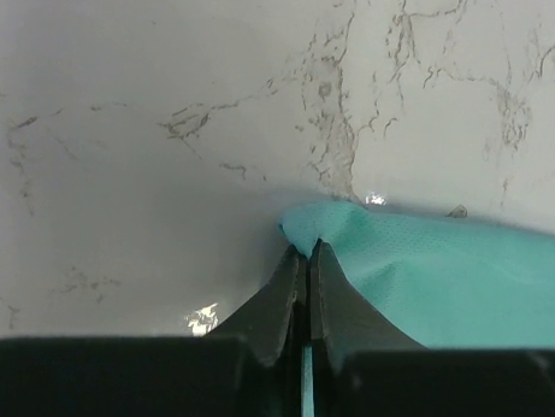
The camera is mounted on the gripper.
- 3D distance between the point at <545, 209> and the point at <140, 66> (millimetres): 181
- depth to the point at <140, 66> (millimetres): 119
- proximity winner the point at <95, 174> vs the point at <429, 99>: point at <95, 174>
